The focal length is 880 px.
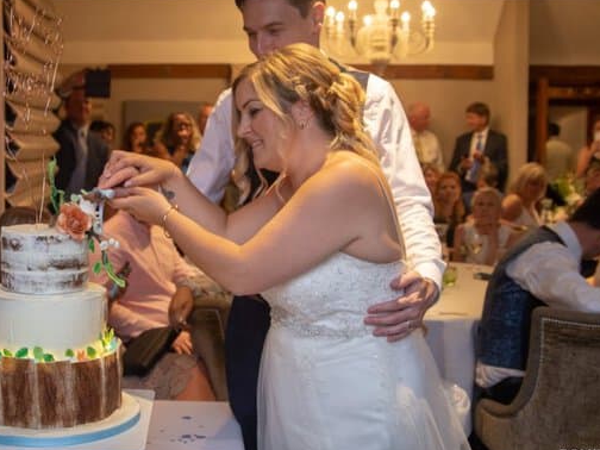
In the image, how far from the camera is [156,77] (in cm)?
899

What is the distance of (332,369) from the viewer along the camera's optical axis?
6.28ft

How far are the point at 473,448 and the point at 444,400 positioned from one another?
1663mm

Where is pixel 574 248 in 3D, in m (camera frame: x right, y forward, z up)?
(1.01, 3.29, -0.09)

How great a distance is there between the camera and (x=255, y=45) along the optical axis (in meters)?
2.27

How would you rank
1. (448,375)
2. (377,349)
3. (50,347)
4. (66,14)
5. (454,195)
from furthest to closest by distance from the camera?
1. (66,14)
2. (454,195)
3. (448,375)
4. (377,349)
5. (50,347)

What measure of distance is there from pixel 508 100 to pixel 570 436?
6211 mm

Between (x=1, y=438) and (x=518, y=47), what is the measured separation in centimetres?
782

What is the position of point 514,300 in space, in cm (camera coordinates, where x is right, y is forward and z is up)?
(78, 325, -28)

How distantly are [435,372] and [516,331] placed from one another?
4.22 feet

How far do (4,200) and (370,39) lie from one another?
357cm

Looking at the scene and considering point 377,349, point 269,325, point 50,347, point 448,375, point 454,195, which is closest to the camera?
point 50,347

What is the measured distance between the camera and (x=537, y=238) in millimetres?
3283

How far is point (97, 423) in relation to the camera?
1653 millimetres

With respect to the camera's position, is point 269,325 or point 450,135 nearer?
point 269,325

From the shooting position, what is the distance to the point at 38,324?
1.61 meters

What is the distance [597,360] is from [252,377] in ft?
4.19

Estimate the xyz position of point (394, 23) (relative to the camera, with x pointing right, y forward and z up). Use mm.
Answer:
(717, 6671, 1530)

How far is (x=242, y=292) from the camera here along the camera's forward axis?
1.79 m

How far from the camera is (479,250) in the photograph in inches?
178

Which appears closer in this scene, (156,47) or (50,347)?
(50,347)

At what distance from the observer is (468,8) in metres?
8.88
